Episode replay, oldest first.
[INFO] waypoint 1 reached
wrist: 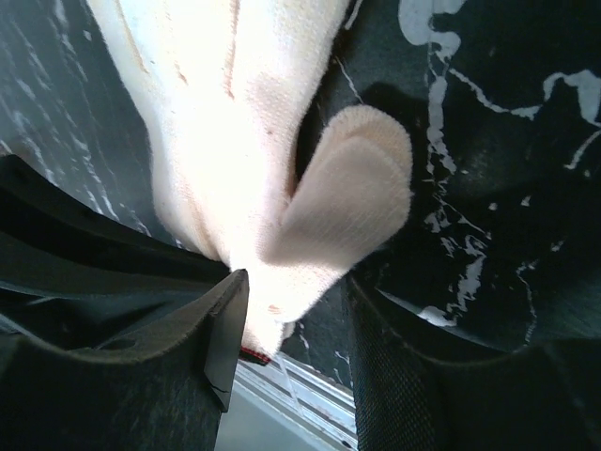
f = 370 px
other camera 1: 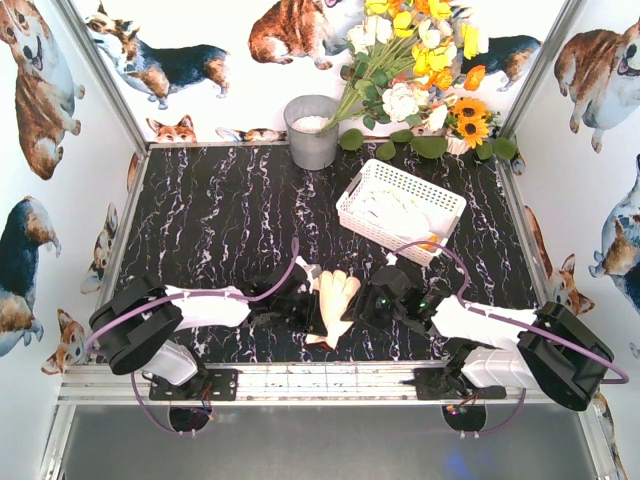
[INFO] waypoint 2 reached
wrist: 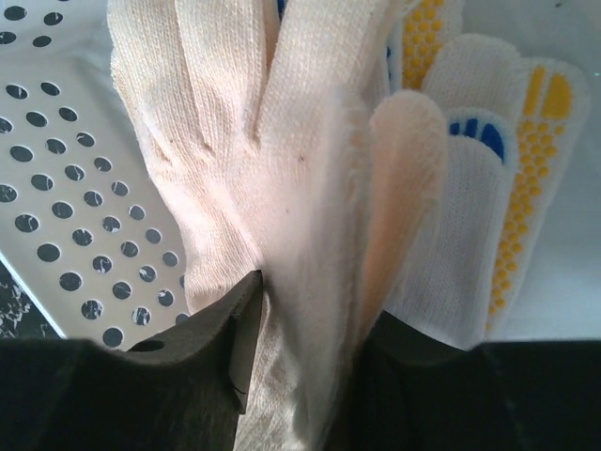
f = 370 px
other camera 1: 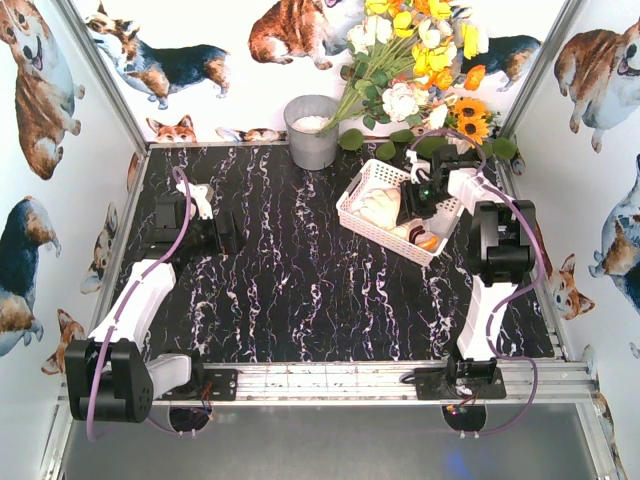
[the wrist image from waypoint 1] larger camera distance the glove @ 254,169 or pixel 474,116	glove @ 254,169
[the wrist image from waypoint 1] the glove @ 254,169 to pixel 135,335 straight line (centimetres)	8
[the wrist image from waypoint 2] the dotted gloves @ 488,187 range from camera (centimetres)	12
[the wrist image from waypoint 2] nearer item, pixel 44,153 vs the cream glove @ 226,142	cream glove @ 226,142
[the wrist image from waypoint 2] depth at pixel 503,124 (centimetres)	12
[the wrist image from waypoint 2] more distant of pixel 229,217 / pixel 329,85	pixel 229,217
